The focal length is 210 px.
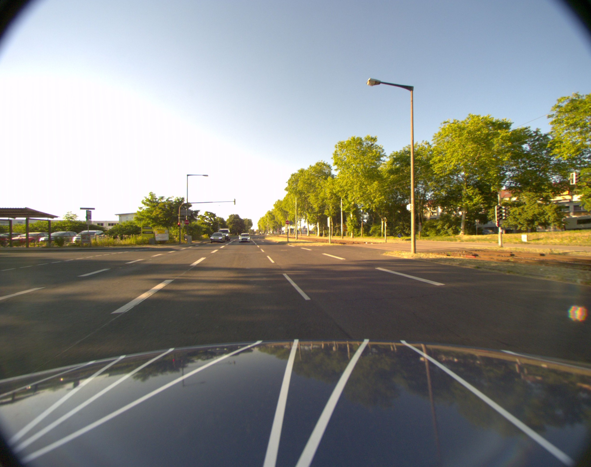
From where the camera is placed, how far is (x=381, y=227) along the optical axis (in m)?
64.7

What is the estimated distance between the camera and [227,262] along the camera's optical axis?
11366 millimetres

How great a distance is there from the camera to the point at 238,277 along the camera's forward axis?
7.70 metres

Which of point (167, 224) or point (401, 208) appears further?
point (401, 208)

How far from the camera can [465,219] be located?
34977 millimetres

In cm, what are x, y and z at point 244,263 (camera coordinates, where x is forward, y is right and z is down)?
(1094, -277, 148)

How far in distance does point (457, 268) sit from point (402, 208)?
186 feet

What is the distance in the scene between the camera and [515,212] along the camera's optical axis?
3164 cm

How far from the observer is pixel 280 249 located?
1945 cm

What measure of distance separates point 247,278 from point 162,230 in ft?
77.5

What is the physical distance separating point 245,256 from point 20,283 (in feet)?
29.7

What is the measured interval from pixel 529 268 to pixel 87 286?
16.6 m

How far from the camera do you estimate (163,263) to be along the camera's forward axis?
11225 mm

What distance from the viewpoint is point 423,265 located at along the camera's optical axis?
32.1 ft

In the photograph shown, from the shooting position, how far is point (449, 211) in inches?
1589

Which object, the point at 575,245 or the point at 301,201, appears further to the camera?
the point at 301,201

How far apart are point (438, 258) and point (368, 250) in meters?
6.16

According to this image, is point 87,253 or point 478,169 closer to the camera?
point 87,253

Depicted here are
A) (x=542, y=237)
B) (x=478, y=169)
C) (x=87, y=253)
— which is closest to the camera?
(x=87, y=253)

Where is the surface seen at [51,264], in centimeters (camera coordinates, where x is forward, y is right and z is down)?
(1109, -1312, 153)

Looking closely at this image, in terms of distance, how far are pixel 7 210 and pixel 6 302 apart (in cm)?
2245

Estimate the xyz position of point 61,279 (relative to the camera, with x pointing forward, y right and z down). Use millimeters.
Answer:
(7754, -8795, 1628)

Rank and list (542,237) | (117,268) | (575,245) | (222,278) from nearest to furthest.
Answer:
(222,278) → (117,268) → (575,245) → (542,237)
